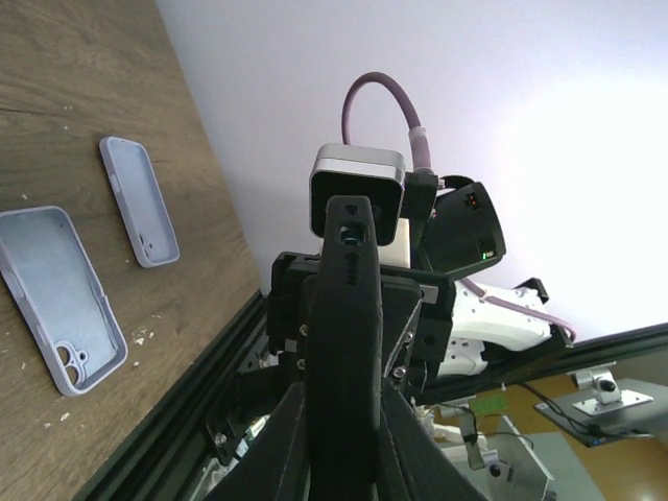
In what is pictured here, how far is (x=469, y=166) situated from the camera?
0.76m

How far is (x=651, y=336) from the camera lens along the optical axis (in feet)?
2.54

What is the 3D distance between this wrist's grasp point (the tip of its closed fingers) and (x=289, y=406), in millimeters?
21

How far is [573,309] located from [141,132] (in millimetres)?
819

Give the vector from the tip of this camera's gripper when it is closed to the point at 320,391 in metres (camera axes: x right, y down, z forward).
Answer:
(-0.004, -0.010, -0.021)

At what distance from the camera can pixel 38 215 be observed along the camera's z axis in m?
0.34

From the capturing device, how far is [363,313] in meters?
0.08

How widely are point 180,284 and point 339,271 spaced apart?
48.2 centimetres

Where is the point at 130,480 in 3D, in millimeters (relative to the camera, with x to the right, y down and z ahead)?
(-182, 199, 355)

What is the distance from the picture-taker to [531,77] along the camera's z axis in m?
0.71

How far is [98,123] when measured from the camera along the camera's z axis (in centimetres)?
45.5

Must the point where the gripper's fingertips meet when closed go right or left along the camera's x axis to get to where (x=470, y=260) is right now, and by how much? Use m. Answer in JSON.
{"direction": "right", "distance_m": 0.094}

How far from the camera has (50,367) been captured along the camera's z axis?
308 mm

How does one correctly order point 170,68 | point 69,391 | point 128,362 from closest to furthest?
point 69,391
point 128,362
point 170,68

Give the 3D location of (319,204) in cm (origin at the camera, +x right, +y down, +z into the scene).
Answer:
(-0.9, -2.3, 19.1)

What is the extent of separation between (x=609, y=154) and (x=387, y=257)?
68.2 cm

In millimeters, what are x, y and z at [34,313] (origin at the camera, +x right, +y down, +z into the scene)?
(-225, 44, 300)

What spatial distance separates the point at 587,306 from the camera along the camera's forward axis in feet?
2.62

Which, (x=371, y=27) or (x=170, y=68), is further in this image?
(x=371, y=27)

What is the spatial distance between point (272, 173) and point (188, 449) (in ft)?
1.70

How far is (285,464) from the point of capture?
0.203ft

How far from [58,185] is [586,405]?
37.48 inches

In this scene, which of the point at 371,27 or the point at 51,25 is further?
the point at 371,27

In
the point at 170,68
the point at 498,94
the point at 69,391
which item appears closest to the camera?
the point at 69,391

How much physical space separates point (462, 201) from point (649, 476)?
3683mm

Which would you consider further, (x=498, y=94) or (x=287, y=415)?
(x=498, y=94)

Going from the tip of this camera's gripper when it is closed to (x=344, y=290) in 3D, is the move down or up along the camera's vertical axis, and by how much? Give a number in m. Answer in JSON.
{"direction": "up", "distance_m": 0.027}
